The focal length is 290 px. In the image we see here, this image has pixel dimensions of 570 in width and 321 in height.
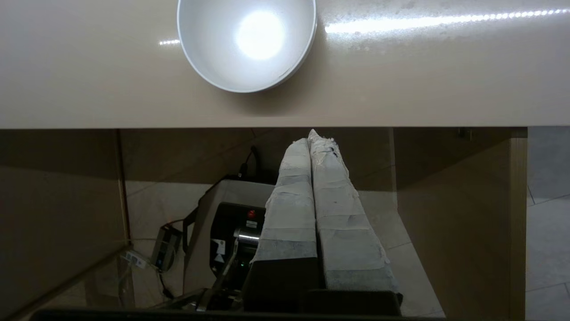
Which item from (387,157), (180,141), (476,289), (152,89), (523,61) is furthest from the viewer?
(180,141)

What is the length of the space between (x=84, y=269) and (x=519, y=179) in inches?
61.91

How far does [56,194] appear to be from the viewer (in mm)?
1149

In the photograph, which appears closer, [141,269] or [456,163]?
[456,163]

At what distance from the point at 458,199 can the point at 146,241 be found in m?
1.565

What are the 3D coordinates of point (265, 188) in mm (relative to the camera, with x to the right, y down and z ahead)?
(-74, 92, 1050)

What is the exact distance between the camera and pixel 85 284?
1.448 meters

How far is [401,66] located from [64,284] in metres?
1.505

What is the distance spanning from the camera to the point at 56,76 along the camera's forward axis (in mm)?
342

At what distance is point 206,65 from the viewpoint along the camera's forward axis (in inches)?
9.71

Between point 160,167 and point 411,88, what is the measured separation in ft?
4.652

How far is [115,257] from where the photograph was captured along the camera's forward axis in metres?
1.434

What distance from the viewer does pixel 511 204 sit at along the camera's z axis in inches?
12.04

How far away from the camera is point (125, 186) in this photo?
1.526 meters

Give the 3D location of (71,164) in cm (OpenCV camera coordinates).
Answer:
(-91.5, 0.4, 121.6)

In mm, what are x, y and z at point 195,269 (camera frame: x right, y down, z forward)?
(-360, 419, 1135)

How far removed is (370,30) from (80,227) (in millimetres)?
1451

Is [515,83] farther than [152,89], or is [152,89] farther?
[152,89]

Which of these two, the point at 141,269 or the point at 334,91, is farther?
the point at 141,269

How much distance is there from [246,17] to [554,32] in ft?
0.871

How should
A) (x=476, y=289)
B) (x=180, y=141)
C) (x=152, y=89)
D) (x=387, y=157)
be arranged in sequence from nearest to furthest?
(x=152, y=89)
(x=476, y=289)
(x=387, y=157)
(x=180, y=141)

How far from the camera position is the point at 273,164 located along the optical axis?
4.243 feet

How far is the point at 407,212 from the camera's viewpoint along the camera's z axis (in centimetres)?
95.1
